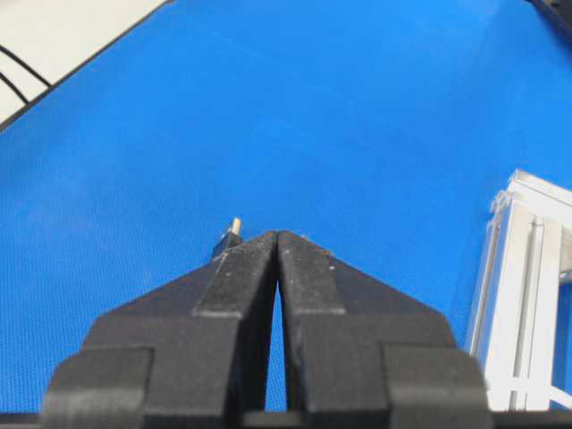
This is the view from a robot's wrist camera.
Input: Are the camera and the point at (424,195) more than 26 centimeters apart?
Output: Yes
Input: Which is nearer to us in this shot, the point at (204,246) or the point at (470,139)? Answer in a sentence.
Output: From the camera's viewpoint, the closer of the point at (204,246) and the point at (470,139) is the point at (204,246).
Input: Please tell me the depth of the point at (427,152) as seen from the camera. Answer in a sentence.
Output: The camera is separated from the point at (427,152) by 35.7 centimeters.
Input: Distance from camera to the point at (434,301) minus distance to the point at (23,281): what is it? Answer in a sentence.
Output: From the viewpoint, the point at (434,301) is farther than the point at (23,281) by approximately 3.9 centimeters.
Input: Find the depth of the point at (317,231). Answer in a sentence.
Output: The distance from the camera to the point at (317,231) is 29.5 centimeters.
